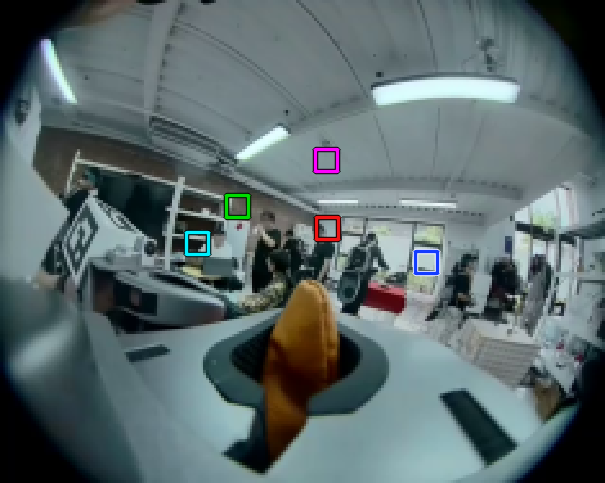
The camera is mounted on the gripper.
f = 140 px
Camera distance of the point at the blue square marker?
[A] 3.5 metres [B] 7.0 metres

A

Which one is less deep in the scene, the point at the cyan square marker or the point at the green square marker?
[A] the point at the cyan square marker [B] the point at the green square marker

A

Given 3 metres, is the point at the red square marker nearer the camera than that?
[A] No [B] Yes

A

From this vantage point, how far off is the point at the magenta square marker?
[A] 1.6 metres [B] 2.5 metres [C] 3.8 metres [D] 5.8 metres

B

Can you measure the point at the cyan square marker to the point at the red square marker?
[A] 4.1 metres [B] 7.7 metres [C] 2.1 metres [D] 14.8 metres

A

